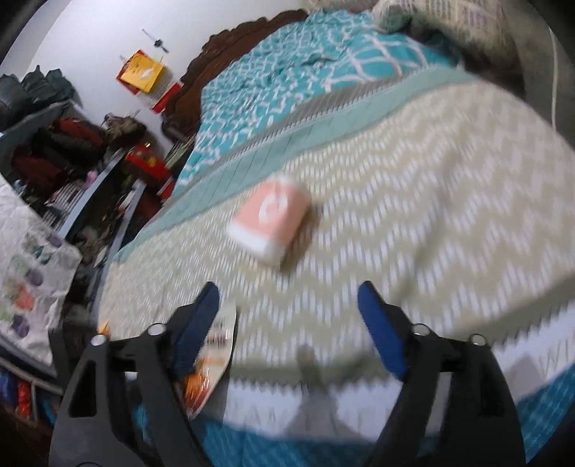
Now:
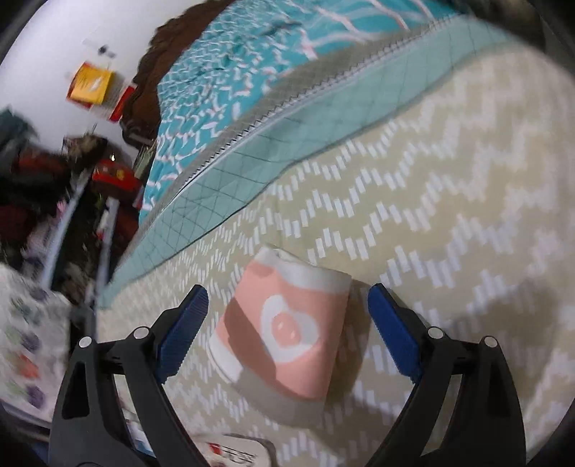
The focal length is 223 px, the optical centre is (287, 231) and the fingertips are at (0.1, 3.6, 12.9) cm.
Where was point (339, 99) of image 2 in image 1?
[336, 120]
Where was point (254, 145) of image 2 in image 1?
[277, 143]
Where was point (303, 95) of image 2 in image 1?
[314, 116]
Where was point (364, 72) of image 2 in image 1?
[355, 104]
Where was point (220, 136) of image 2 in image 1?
[253, 138]
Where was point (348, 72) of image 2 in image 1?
[346, 104]
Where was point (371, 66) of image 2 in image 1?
[361, 100]
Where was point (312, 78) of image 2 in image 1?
[323, 105]
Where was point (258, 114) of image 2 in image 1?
[284, 125]
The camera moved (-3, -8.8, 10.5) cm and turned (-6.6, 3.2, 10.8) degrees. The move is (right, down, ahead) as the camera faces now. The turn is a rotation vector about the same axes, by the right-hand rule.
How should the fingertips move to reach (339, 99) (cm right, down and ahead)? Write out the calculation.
Match in image 1: (336, 120)
Lens distortion: too large to triangulate
Depth ≈ 18.9 cm
Right of the camera ≈ 5.2 cm
Down from the camera ≈ -13.1 cm
Offset = (right, down, depth) − fingertips = (5.2, -13.1, 18.9) − (0.1, 3.6, 12.9) = (5.1, -16.7, 6.0) cm
Between the fingers? no
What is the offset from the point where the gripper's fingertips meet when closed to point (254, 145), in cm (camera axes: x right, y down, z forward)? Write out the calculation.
Match in image 1: (277, 143)
Lens distortion: too large to triangulate
Depth ≈ 23.5 cm
Right of the camera ≈ -3.7 cm
Down from the camera ≈ -9.6 cm
Offset = (right, down, depth) − fingertips = (-3.7, -9.6, 23.5) − (0.1, 3.6, 12.9) = (-3.8, -13.2, 10.6) cm
Between the fingers? no
